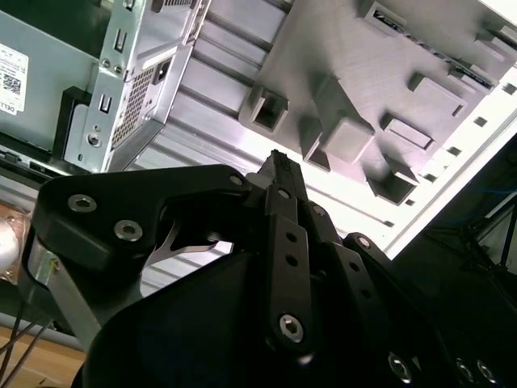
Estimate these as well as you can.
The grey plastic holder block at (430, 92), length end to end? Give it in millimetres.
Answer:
62 mm, roughly.
